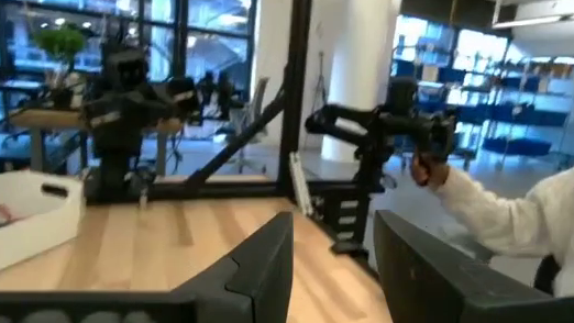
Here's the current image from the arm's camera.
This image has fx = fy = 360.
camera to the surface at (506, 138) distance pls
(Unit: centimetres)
502.8 cm.

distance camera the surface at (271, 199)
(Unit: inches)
Estimated at 32.3 in.

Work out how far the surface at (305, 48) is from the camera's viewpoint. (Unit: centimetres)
Its depth is about 77.3 cm.

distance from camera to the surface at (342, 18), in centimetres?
450.4 cm from the camera.

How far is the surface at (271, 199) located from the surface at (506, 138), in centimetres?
533.0 cm

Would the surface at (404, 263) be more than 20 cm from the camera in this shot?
No

